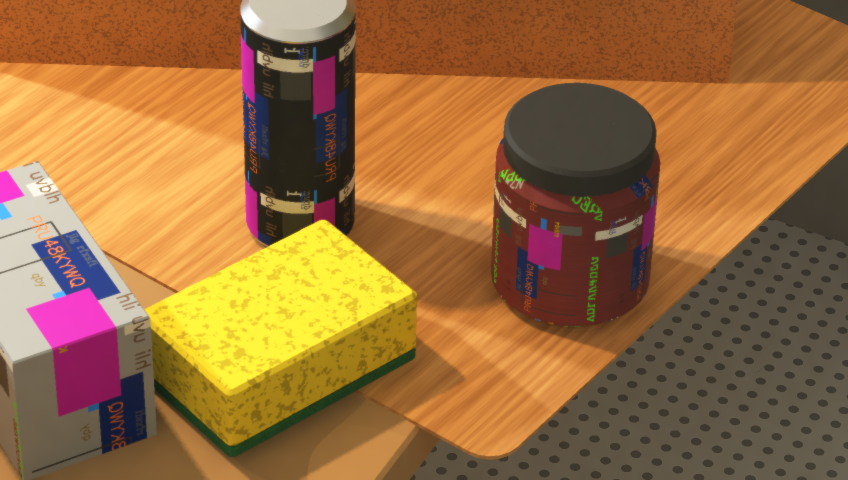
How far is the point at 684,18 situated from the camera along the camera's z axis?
147.1 cm

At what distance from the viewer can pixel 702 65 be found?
149.0cm

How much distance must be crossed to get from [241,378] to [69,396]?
75 mm

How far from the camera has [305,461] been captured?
1.28 m

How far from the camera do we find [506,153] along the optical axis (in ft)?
4.30

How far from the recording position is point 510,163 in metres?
1.31

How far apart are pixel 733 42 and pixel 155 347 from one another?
1.315ft

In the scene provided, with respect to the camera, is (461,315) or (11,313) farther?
(461,315)

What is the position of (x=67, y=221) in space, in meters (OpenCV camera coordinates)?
(-0.161, -0.008, 1.292)

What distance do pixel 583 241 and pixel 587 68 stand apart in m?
0.21

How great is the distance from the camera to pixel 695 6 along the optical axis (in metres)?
1.47

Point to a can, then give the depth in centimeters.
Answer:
(298,115), 132.6 centimeters

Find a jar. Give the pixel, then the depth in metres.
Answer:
[575, 204], 1.297 metres

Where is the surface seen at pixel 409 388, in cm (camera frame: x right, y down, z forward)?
(-0.7, 6.8, 131.5)

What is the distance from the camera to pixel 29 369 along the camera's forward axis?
1227mm

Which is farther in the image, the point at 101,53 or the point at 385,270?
the point at 101,53

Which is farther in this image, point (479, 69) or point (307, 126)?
point (479, 69)

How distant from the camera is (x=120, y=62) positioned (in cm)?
149.8

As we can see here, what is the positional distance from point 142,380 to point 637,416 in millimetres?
1054
